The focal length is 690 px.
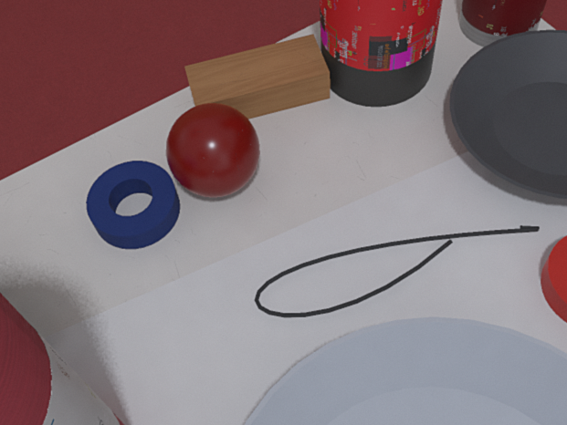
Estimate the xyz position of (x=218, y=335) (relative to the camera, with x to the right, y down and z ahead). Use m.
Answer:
(-0.042, 0.080, 0.450)

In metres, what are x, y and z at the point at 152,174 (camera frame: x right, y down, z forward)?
(-0.095, -0.028, 0.501)

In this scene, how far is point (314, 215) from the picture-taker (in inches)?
19.49

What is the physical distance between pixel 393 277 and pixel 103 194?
212 mm

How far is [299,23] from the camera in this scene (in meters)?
1.48

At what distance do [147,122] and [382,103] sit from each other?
0.610 ft

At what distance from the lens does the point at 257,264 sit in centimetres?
47.5

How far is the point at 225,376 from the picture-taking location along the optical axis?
43.5 cm

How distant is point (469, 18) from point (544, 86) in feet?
0.26

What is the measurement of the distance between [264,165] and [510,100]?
192 millimetres

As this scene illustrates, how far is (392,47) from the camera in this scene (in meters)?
0.49

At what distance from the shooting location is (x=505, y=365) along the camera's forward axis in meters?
0.40

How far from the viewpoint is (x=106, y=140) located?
0.55m

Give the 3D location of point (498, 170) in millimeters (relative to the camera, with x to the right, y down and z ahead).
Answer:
(144, -29, 476)

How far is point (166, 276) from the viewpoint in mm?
477

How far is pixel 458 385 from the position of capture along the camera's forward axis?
0.42m
